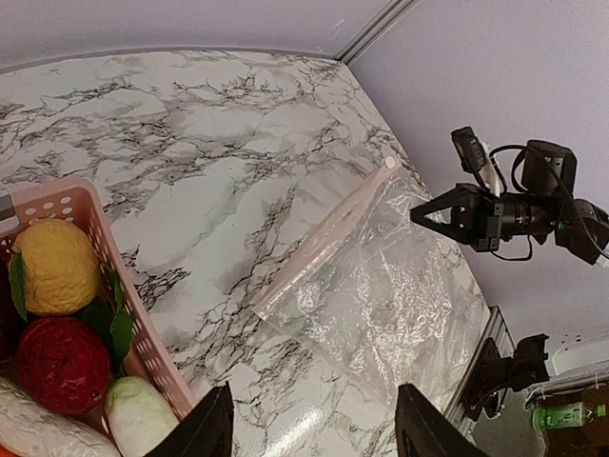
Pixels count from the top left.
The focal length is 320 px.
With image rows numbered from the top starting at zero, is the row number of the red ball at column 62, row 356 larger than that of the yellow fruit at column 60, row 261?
yes

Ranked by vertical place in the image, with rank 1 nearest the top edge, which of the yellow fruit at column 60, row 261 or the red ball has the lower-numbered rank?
the yellow fruit

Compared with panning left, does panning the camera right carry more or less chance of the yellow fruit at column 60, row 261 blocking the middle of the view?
less

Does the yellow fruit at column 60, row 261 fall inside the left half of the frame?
yes

